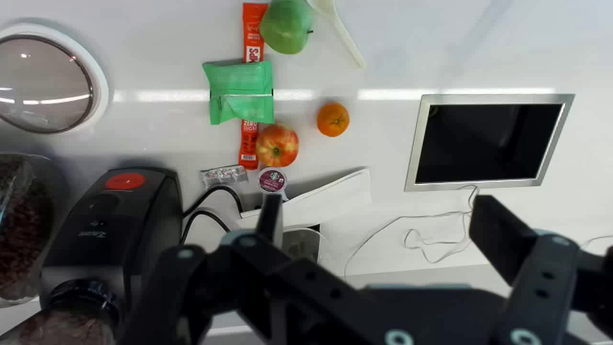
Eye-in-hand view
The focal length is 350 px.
Query: Compared to 100 millimeters, is the red-yellow apple at <278, 145> wider?
A. Yes B. No
Result: B
Query: Give me the range from the camera to the coffee pod at <271, 180>.
A. 562 millimeters B. 128 millimeters C. 268 millimeters
Result: A
Query: What is the distance between the pale spoon at <346, 39> and the green packet at <242, 94>, measured point to point?
A. 173 millimeters B. 94 millimeters
Result: A
Query: The green packet at <242, 94> or the silver blister strip at <224, 176>, which one's closer?
A. the green packet B. the silver blister strip
Result: A
Query: Please report the distance between the lens and the red-yellow apple at <278, 145>.
A. 965 millimeters B. 529 millimeters
Result: B
